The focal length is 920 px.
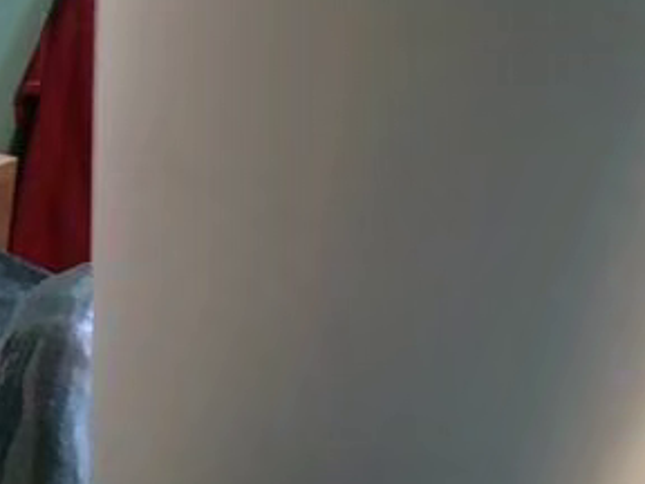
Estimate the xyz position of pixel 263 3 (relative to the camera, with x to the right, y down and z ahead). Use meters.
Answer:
(-0.003, -0.013, 0.049)

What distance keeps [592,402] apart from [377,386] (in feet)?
0.05

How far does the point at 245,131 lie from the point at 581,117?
18 mm

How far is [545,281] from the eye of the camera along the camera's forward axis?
0.06 meters

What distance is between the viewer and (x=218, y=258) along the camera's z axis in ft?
0.18

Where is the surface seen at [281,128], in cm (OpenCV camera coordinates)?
(-0.2, -0.6, 5.1)

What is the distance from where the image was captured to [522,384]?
0.06 m

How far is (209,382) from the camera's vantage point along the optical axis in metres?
0.06

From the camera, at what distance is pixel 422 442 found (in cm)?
5.8

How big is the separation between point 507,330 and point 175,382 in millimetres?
21

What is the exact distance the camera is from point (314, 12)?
0.160 ft

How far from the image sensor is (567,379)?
58mm

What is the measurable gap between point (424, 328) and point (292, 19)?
2.0 cm

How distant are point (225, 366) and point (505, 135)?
22 mm

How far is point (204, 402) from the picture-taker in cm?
5.8

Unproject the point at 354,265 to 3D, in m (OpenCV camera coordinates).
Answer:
(0.002, 0.001, 0.053)

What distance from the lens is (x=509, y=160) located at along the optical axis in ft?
0.17
